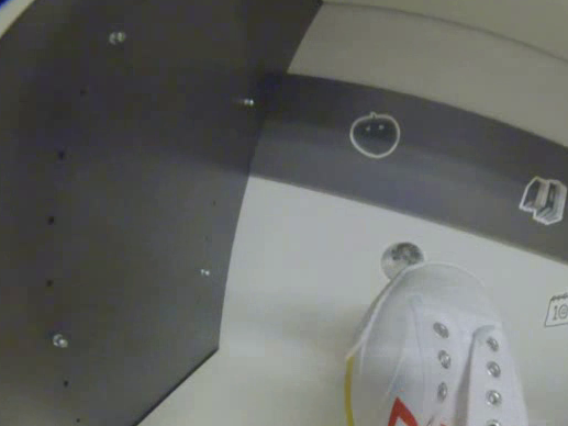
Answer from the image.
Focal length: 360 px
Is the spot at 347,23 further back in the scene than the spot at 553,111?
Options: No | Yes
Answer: Yes
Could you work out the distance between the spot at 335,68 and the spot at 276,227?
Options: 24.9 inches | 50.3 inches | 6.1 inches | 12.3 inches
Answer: 6.1 inches
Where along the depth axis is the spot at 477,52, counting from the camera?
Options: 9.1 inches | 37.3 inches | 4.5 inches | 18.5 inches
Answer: 9.1 inches
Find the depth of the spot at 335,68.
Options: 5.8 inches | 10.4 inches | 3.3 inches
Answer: 10.4 inches
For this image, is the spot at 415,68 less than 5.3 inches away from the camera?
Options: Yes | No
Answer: No
